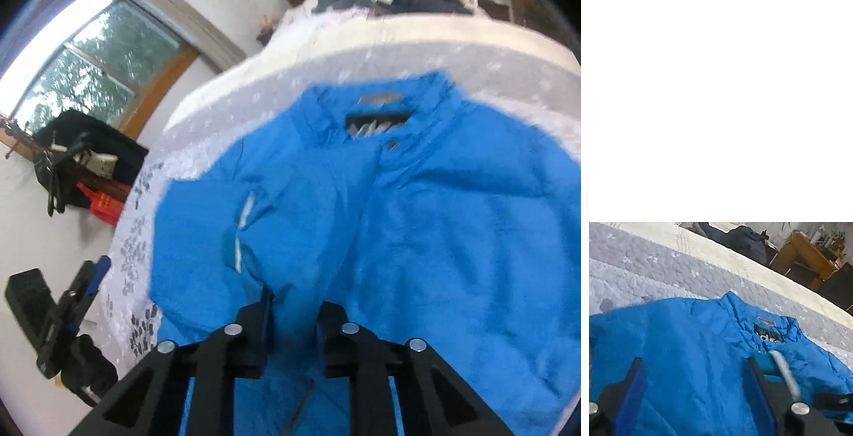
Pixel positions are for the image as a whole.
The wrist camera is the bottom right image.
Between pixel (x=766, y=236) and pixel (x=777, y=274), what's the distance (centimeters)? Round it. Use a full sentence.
The direct distance between pixel (x=766, y=236) and pixel (x=777, y=274) works out to 215 cm.
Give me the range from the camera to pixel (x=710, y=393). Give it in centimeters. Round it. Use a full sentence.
From the viewpoint of this photo, pixel (x=710, y=393) is 20 cm away.
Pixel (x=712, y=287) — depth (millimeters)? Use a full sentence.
Measured from the camera, pixel (x=712, y=287) is 463 mm away.
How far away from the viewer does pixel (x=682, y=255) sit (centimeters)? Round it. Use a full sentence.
The estimated depth of pixel (x=682, y=255) from the camera is 49 cm.
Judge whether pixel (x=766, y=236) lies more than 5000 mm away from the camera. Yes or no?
No
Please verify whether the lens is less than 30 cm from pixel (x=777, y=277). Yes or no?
No
